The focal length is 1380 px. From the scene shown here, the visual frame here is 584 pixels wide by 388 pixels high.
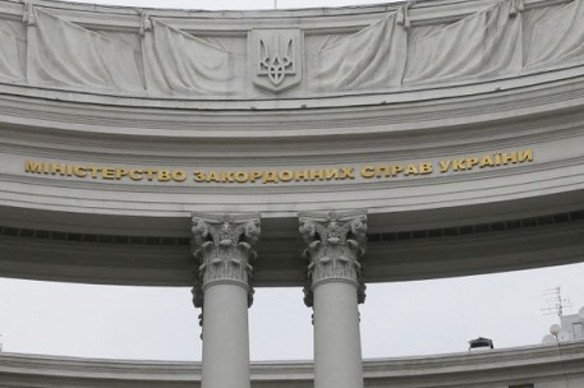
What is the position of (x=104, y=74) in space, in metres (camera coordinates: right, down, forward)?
(-4.54, -2.89, 33.27)

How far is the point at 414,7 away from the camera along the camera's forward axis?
112 ft

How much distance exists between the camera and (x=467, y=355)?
60.2 m

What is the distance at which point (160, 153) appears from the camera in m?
31.9

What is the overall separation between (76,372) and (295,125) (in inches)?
1225

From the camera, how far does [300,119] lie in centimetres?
3184

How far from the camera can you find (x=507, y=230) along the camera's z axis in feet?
108

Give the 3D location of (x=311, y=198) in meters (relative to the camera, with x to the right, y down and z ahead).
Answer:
(0.44, 0.10, 31.88)

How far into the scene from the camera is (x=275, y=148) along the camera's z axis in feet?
105

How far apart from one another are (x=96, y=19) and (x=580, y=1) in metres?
11.7

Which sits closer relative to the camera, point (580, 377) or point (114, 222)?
point (114, 222)

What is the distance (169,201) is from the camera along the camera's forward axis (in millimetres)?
31615

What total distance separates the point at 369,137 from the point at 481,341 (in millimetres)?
41089

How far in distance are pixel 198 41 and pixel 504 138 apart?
26.0 feet

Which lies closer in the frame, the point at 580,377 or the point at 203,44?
the point at 203,44

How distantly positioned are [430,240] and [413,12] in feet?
18.7

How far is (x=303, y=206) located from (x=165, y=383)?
30517 millimetres

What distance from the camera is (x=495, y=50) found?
109 ft

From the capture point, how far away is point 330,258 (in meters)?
31.2

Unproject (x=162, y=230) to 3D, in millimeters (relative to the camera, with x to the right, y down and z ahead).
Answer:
(-3015, 851, 32152)

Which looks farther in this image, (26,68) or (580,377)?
(580,377)
